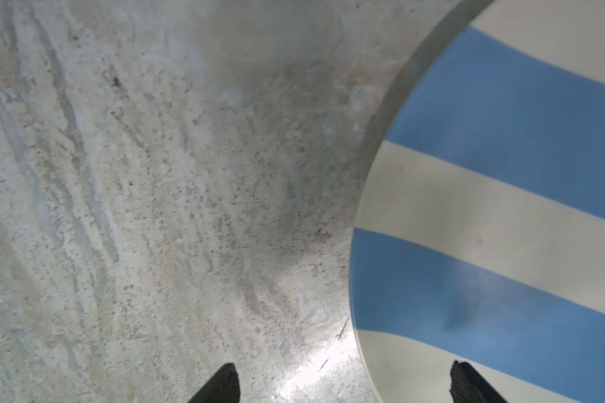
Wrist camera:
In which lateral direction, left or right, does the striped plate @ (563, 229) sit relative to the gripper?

right

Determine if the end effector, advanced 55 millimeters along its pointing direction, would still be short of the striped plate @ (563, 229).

no

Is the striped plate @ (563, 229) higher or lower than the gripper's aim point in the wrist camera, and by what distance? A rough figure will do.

38 millimeters up

